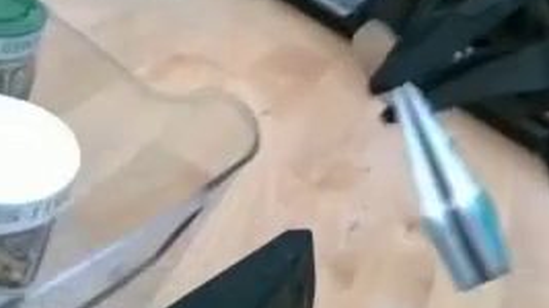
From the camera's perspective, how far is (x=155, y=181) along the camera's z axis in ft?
1.244

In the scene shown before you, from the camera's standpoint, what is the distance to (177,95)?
17.52 inches

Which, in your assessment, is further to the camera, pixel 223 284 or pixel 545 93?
pixel 545 93

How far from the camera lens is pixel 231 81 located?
49.2 centimetres

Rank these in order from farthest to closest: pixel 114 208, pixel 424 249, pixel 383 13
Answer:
pixel 383 13
pixel 424 249
pixel 114 208

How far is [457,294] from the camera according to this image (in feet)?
1.328

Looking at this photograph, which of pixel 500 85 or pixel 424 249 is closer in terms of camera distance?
pixel 500 85

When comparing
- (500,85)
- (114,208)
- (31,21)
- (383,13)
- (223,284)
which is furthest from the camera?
(383,13)

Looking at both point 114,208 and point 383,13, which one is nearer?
point 114,208

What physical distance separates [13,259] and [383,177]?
0.315 metres

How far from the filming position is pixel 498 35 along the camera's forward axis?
22.4 cm

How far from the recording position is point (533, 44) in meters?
0.214

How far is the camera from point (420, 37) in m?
0.207

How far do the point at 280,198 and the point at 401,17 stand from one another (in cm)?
29.5

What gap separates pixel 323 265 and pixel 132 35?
0.220 metres

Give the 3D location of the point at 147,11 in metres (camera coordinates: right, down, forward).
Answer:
(-0.093, -0.108, 0.520)

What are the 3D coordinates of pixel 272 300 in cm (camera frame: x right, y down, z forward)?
(0.0, 1.8, 8.4)

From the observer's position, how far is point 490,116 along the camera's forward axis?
2.018 feet

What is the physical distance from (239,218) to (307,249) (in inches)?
11.21

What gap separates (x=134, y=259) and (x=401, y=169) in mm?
305

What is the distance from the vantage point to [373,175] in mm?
472

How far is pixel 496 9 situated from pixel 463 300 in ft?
0.793

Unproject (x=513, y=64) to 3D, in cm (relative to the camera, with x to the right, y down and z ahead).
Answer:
(7.9, -3.0, 21.2)
